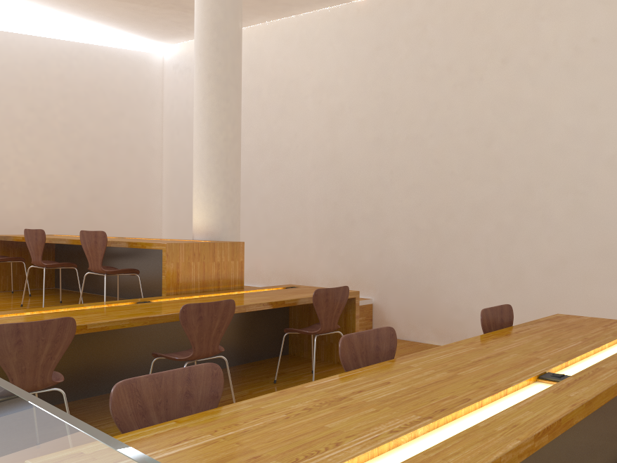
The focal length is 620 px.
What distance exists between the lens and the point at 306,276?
7.02m

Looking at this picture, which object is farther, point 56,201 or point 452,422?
point 56,201

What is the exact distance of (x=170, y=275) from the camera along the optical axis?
455 cm

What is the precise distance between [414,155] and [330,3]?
77.5 inches

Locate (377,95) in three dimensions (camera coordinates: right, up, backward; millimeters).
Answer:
(709, 1395, -6366)

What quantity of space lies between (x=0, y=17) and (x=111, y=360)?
5.10 metres

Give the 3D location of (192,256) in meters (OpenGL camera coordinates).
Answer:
(-0.87, -0.18, -4.69)

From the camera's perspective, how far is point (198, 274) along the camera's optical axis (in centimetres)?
474

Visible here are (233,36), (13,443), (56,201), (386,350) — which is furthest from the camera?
(56,201)

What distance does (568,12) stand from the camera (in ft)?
16.7

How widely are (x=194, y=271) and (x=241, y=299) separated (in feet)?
1.91

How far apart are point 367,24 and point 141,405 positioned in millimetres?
5498

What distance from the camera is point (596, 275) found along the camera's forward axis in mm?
4941

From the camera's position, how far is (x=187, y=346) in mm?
4610

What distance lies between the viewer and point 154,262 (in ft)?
19.2

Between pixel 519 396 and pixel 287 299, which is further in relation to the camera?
pixel 287 299

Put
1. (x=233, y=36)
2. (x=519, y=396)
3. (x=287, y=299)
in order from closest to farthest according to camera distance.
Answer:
(x=519, y=396), (x=287, y=299), (x=233, y=36)

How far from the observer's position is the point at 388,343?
2.64 m

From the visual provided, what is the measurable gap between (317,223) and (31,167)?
3492 mm

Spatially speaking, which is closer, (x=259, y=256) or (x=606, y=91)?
(x=606, y=91)

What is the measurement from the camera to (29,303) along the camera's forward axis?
5.82m

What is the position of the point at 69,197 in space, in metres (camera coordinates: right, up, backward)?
(-2.97, 0.42, -7.82)

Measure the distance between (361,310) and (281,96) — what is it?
2713 millimetres
